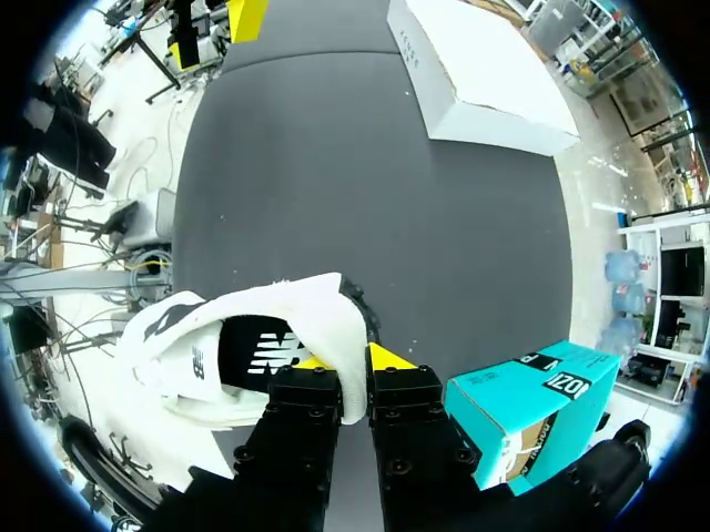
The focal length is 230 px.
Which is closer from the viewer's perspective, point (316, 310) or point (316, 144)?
point (316, 310)

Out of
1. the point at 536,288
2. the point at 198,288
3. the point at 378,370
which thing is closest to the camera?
the point at 378,370

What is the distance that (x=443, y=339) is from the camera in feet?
0.990

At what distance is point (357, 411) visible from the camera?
0.094 meters

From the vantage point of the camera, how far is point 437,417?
64 millimetres

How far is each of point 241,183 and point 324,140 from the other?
134 mm

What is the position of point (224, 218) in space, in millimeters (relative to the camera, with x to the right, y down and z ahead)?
(-187, -60, 292)

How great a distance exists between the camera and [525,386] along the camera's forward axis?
21.7 cm

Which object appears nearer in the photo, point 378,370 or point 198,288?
point 378,370

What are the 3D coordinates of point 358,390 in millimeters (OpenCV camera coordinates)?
(1, 58, 94)

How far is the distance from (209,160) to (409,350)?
41.5cm

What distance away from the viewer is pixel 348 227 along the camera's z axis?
300mm

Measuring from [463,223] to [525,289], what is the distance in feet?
0.523

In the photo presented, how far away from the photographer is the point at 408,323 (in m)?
0.300

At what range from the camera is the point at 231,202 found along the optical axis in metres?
0.293

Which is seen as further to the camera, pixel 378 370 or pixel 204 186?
pixel 204 186

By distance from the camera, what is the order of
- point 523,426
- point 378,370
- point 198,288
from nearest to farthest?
point 378,370, point 523,426, point 198,288

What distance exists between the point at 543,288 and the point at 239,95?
629mm

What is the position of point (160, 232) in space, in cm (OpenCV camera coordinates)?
(-81.4, -12.1, 71.6)

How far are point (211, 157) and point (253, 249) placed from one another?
17.4 centimetres

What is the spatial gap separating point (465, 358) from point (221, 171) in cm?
46.1

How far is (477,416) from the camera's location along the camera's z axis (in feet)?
0.675

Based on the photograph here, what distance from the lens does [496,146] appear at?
0.315m
